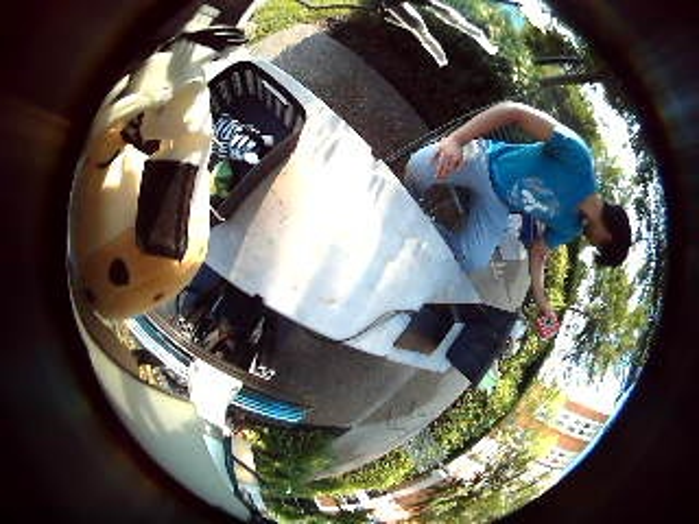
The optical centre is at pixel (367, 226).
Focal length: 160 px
Measure how far the surface at (501,217) and the surface at (420,167) are from each other. Give it in centimeters. No need to be exact.
Answer:
I get 49 centimetres.
quick check: the surface at (354,136) or the surface at (370,387) closer to cam?
Answer:
The closer one is the surface at (354,136).
Estimate, in the real 3D scene, the distance from the surface at (354,136) to the surface at (306,315). Give it in centimeters. No need to be exact.
Answer:
~61 centimetres
distance camera the surface at (306,315)
Give it in centimeters. No need to be exact.
Answer:
Roughly 50 centimetres.
Give me the range from the camera to the surface at (420,167). Give it in centimeters. No need to be exact.
Answer:
The surface at (420,167) sits about 59 centimetres away.
Estimate depth: the surface at (501,217). Give it in centimeters. No need to be exact.
Answer:
66 centimetres or so.
Estimate, in the real 3D scene, the distance from the surface at (313,230) to the surface at (237,341). Give it in centimeters. No need to be exact.
Answer:
They're about 52 centimetres apart.
Depth of the surface at (237,341) from the viewer? Give it in centimeters. No need to be exact.
Answer:
It's 44 centimetres away.
